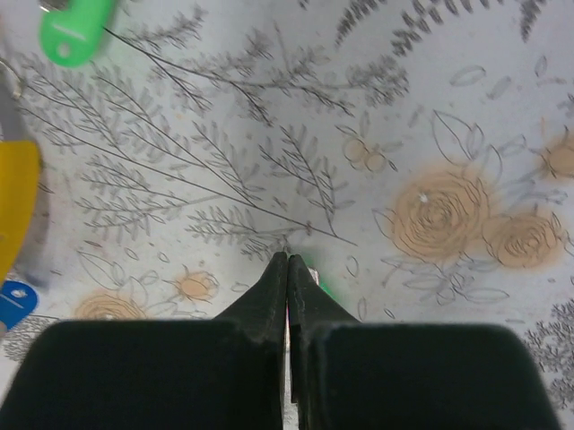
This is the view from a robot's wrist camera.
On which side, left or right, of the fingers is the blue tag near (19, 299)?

With the gripper as reference, the blue tag near (19, 299) sits to the left.

